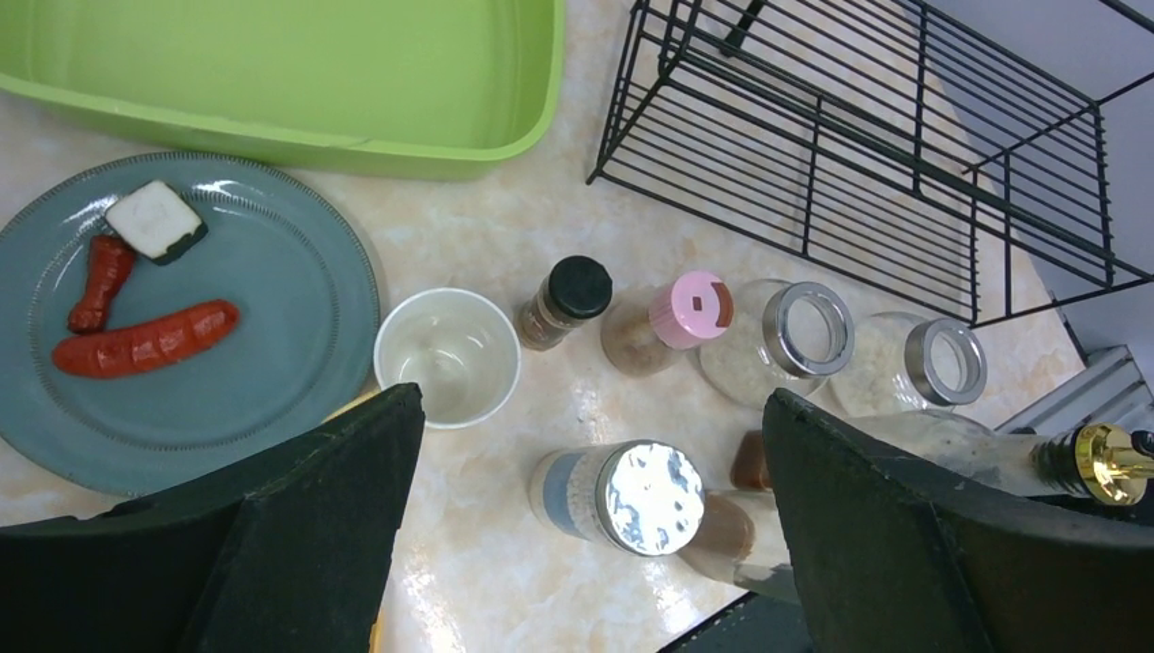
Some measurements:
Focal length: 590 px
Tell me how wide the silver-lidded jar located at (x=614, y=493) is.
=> Looks like 0.052 meters.
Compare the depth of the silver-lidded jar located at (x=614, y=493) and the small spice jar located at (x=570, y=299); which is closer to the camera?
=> The closer one is the silver-lidded jar.
